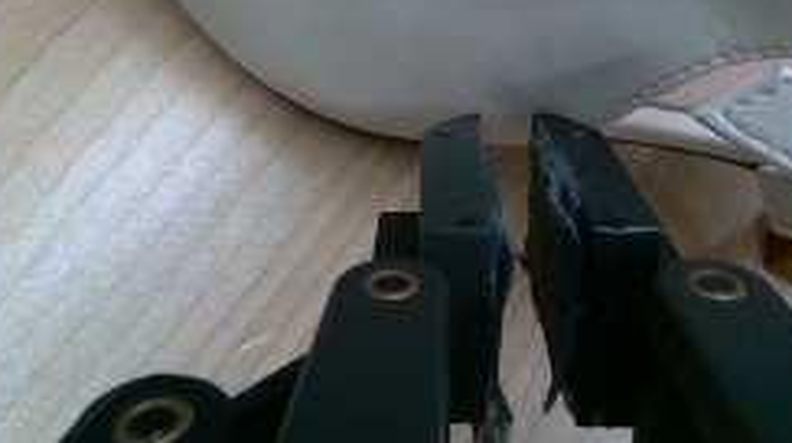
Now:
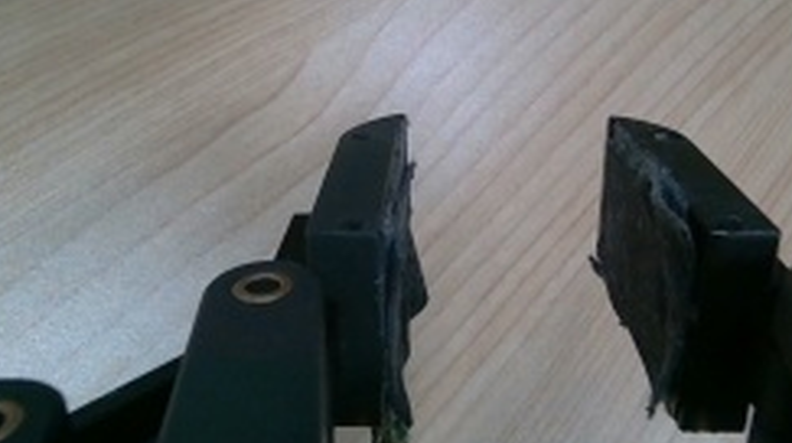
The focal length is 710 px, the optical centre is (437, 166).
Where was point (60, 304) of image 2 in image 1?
out of view
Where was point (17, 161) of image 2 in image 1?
out of view
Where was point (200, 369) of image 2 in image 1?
on the gripper
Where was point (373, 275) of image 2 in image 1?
on the gripper
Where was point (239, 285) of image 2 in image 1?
on the gripper
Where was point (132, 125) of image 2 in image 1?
out of view
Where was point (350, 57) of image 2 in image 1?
out of view
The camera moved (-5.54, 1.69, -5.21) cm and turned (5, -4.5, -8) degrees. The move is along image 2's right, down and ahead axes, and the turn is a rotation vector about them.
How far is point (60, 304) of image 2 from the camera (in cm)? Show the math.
Same point in image 1: out of view, so can't triangulate
Depth by eye: about 12.9 cm
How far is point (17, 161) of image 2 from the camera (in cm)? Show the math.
Same point in image 1: out of view, so can't triangulate
Depth by eye: about 13.7 cm
